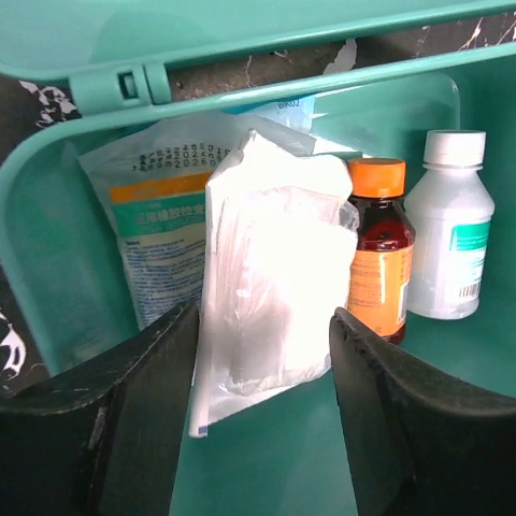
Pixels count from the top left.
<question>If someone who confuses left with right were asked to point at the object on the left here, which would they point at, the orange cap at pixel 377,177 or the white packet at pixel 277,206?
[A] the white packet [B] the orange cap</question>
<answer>B</answer>
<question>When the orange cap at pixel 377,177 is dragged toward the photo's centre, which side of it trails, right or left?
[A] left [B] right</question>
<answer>B</answer>
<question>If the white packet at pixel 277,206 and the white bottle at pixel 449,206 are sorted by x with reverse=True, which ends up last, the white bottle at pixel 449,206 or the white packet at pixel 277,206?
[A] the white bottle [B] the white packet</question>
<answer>B</answer>
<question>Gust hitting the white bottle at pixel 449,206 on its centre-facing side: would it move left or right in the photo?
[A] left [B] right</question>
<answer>B</answer>
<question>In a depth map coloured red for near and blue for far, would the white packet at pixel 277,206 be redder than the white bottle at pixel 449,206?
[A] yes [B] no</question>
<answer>A</answer>
